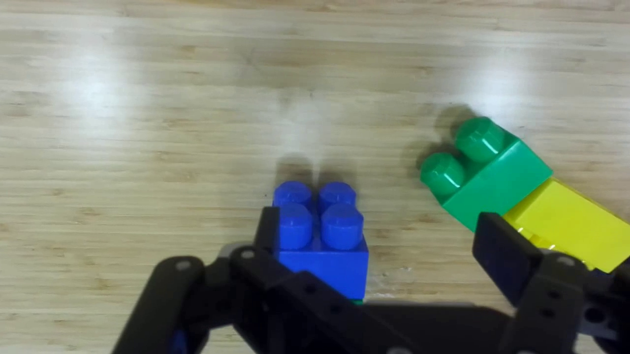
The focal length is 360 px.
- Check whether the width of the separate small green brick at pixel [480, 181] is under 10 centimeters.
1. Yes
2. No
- 1
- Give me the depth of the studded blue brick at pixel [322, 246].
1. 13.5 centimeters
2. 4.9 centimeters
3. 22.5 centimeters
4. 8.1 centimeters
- 3
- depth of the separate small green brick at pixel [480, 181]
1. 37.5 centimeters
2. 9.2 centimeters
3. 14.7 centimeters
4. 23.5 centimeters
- 4
